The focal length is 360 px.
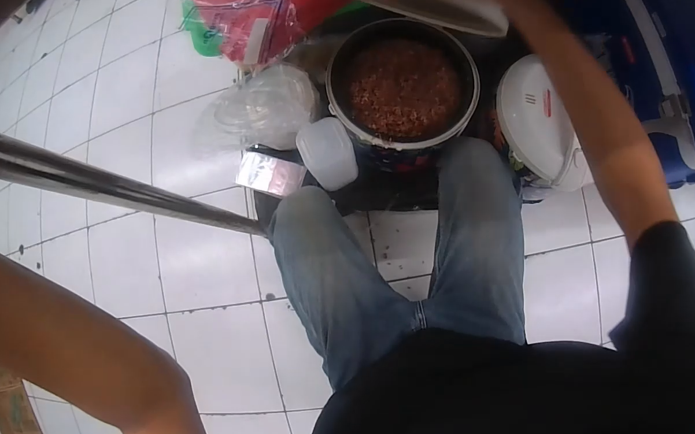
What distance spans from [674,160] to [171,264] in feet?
3.877

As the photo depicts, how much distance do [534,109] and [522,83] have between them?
0.048 m

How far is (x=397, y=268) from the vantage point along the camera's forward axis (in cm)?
84.6

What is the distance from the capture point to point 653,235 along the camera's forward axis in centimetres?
22.3

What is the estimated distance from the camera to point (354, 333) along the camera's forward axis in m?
0.540

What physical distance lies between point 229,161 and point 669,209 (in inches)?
36.33

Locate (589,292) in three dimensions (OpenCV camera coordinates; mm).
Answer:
(631, 190, 756)

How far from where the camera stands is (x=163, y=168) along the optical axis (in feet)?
3.102

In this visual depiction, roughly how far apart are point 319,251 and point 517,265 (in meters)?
0.326

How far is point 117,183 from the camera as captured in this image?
34.1cm

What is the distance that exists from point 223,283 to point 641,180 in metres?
0.909

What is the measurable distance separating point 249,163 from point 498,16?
575 millimetres

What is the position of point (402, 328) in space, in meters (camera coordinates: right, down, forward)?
(0.088, 0.180, 0.550)

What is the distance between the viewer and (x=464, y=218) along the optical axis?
534mm

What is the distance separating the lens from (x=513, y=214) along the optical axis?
0.537 meters

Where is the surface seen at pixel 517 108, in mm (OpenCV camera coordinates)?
(271, -182, 512)

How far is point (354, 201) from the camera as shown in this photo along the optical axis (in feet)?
2.526

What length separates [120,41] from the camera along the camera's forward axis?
1.038m
